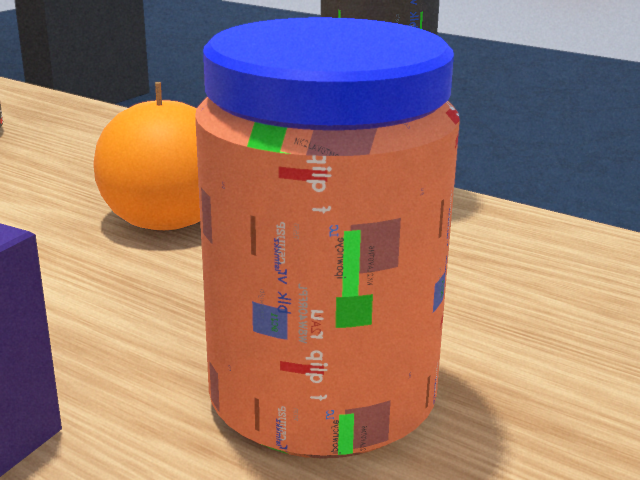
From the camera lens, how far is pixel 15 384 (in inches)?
10.02

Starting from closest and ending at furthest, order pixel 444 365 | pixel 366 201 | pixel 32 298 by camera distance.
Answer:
1. pixel 366 201
2. pixel 32 298
3. pixel 444 365

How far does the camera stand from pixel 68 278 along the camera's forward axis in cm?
37.0

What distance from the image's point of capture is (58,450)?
27.0 cm

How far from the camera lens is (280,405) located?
255 millimetres

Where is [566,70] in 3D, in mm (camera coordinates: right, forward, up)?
(1211, 4376, 833)

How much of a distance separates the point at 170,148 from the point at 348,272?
16.9 cm

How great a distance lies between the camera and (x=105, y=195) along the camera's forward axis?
396mm

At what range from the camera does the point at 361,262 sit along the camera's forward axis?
0.770 feet

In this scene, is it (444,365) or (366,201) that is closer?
(366,201)

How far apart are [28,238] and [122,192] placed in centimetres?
14.1

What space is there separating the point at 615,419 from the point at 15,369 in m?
0.186

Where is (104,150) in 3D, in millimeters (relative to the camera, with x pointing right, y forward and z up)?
(-94, 389, 39)

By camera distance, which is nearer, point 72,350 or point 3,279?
point 3,279

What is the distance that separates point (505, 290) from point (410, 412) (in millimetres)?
115

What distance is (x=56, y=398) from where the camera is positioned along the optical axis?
27.2cm

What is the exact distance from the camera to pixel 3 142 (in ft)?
1.715

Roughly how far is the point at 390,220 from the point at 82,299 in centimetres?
16.9

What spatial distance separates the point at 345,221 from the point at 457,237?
0.192 metres

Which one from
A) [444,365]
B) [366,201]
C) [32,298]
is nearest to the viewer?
[366,201]

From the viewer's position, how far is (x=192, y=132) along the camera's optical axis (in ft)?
1.273

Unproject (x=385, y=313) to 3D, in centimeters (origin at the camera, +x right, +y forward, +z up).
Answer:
(1.8, 24.4, -2.0)
